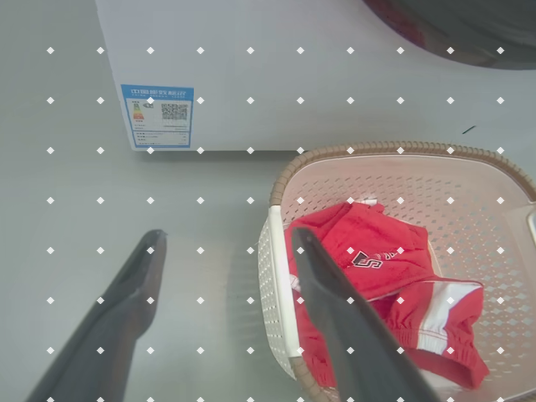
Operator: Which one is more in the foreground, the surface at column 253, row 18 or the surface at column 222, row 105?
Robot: the surface at column 253, row 18
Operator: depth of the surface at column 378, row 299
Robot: 13.5 inches
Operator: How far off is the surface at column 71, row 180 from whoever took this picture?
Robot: 14.9 inches
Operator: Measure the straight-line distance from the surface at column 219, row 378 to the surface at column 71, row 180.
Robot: 11.8 inches
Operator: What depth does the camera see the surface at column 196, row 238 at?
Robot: 15.5 inches
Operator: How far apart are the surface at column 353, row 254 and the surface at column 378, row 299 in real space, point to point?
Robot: 2.2 inches
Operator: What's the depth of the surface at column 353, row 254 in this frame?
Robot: 14.6 inches
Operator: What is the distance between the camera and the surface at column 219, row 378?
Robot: 13.4 inches
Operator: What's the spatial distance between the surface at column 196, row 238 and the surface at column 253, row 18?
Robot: 9.9 inches
